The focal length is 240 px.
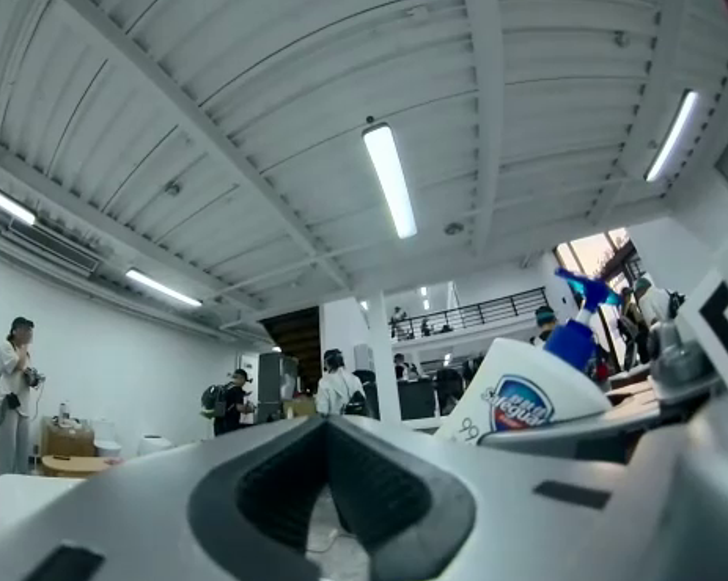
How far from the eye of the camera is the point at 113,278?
8.077ft

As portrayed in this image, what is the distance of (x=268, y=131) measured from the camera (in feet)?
4.738

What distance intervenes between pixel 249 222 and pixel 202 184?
0.630 m

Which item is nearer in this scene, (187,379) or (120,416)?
(120,416)

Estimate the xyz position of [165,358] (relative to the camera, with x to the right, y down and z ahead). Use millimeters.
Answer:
(-3422, 1208, 3137)

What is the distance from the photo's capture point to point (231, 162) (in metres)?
1.398

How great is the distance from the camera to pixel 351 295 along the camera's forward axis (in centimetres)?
352.7

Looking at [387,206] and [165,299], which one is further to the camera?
[165,299]

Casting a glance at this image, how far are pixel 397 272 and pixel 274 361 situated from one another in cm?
245.6

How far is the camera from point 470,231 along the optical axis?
9.547 feet

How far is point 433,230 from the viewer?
2816mm

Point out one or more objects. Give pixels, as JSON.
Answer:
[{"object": "bottle", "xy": [524, 402]}]

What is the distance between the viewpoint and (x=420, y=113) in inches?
59.77

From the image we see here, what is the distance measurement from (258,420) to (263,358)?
106.4 cm

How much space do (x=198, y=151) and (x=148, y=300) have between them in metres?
3.095

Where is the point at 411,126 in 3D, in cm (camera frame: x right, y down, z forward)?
(39.3, -124.8, 160.8)

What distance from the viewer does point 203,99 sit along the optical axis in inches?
42.98
